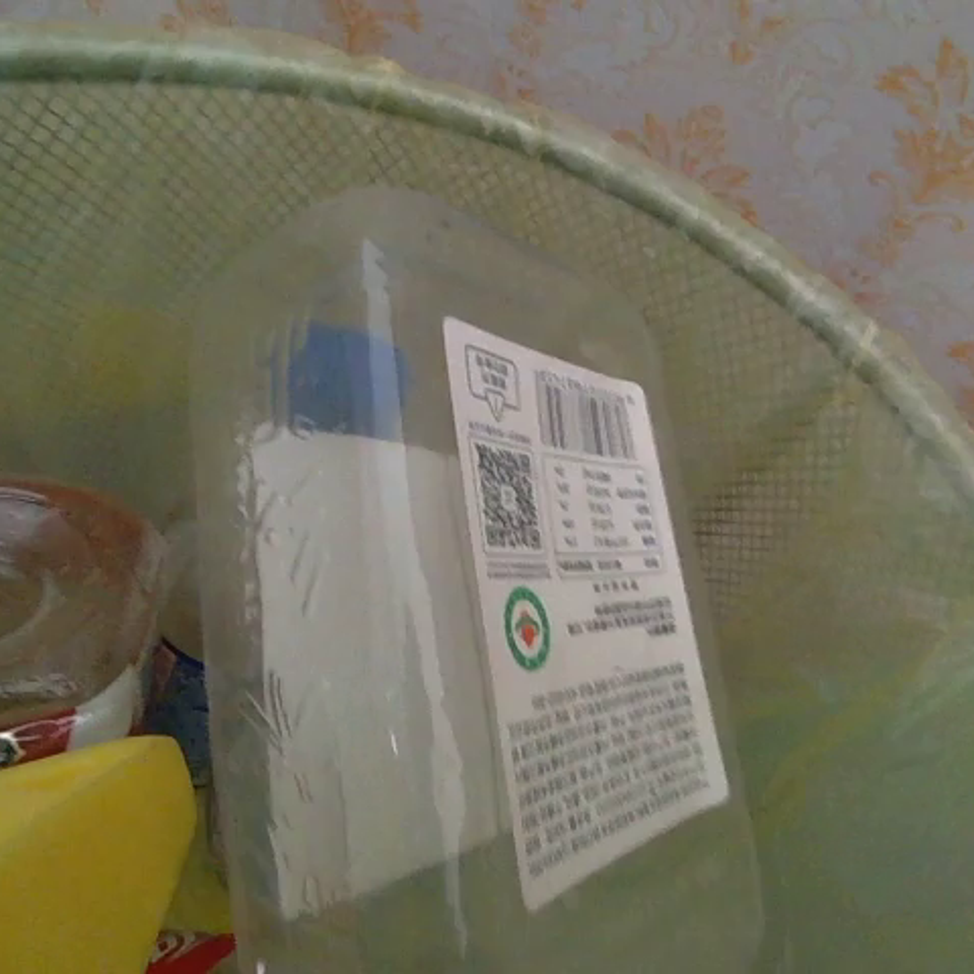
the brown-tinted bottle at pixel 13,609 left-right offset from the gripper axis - 0.12 metres to the left
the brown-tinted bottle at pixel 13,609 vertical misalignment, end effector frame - 0.02 metres down
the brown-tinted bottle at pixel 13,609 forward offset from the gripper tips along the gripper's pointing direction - 0.06 metres
